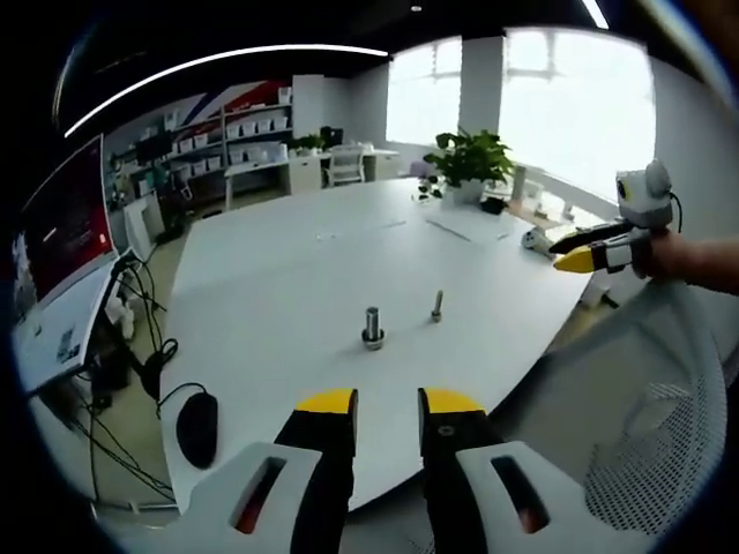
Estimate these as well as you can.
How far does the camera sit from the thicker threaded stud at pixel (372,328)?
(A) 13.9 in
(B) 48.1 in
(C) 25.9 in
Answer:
(A)
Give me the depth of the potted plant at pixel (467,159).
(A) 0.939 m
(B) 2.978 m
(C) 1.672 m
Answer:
(A)
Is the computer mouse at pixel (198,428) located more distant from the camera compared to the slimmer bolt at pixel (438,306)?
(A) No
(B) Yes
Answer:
(A)
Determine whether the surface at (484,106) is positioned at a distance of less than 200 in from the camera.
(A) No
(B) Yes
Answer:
(B)
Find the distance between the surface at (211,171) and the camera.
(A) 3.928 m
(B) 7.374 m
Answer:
(A)
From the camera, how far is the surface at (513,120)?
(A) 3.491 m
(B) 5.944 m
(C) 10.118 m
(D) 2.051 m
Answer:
(D)
